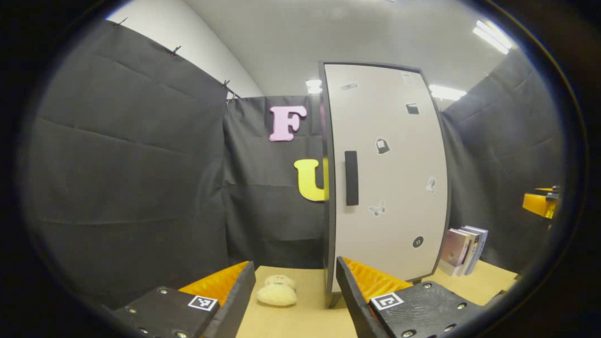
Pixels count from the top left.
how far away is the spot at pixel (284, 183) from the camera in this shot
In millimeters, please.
around 1235 millimeters

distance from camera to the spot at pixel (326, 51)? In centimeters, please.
around 208.5 centimeters

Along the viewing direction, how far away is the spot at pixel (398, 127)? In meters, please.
around 0.451 meters

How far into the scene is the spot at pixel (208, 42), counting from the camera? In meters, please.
around 1.445 meters

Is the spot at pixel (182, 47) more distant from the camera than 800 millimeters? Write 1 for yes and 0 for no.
1

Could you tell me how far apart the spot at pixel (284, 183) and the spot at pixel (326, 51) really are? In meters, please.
around 2.288 meters

